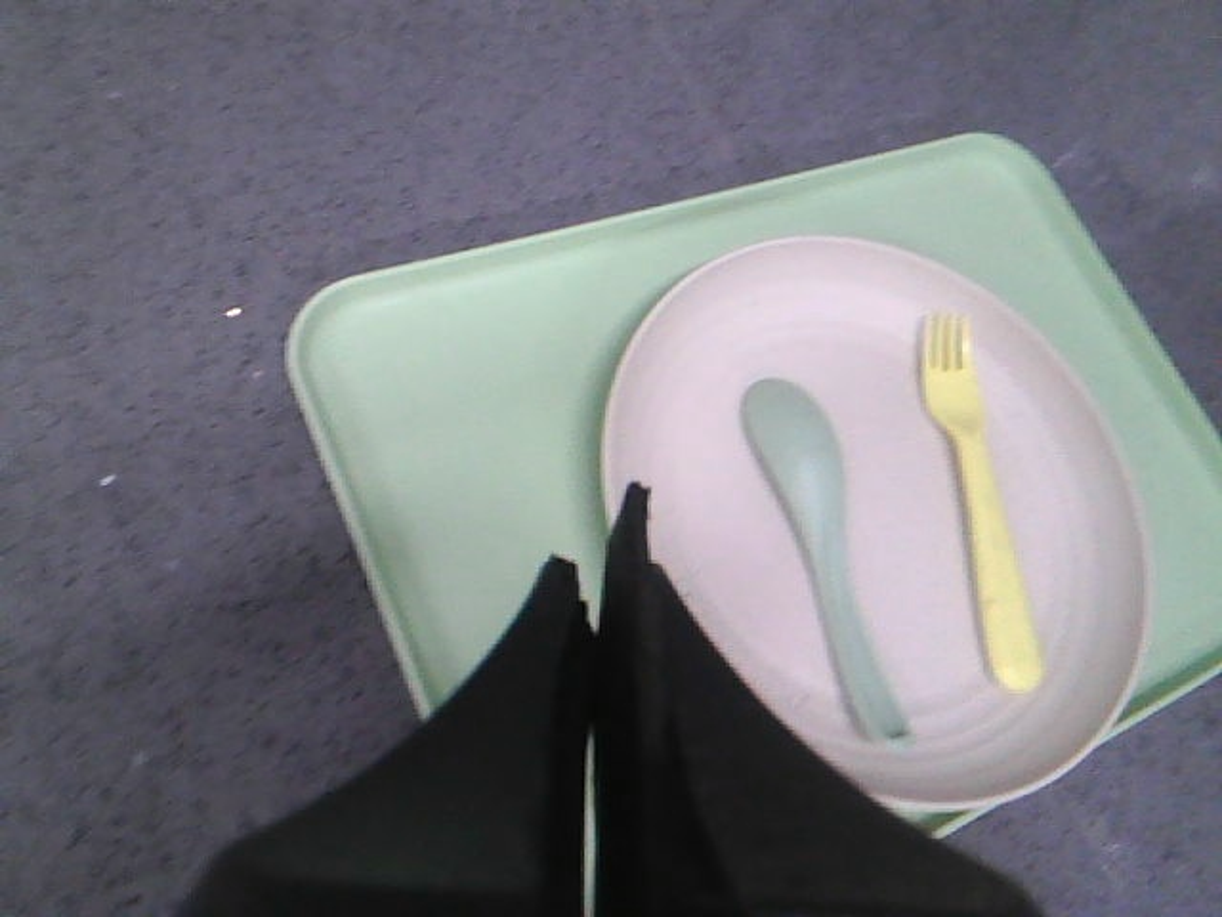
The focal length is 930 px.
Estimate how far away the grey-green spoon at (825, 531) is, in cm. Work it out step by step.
Real size ≈ 14.5 cm
Edges: (769, 379), (903, 738)
Size in pixels = √((903 − 769)² + (738 − 379)²) = 383 px
Distance = focal length × real size / size in pixels = 930 × 14.5 / 383 = 35.2 cm
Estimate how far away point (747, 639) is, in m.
0.345
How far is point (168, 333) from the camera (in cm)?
33.6
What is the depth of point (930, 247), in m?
0.447
